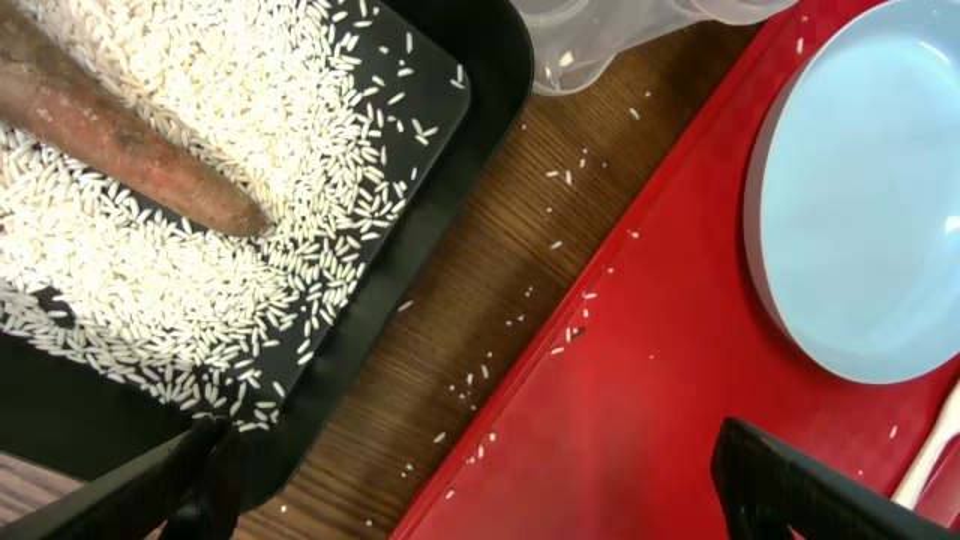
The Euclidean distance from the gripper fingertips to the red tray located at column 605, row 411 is 0.148 m.
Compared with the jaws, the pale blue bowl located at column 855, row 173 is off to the right.
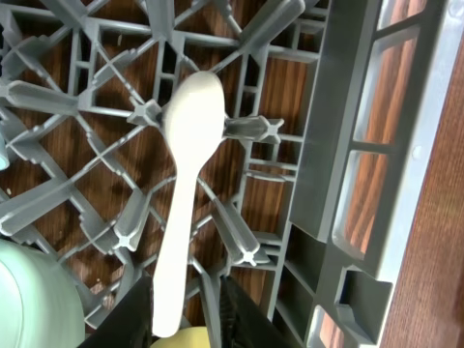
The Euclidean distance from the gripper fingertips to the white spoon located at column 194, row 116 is 0.080 m.
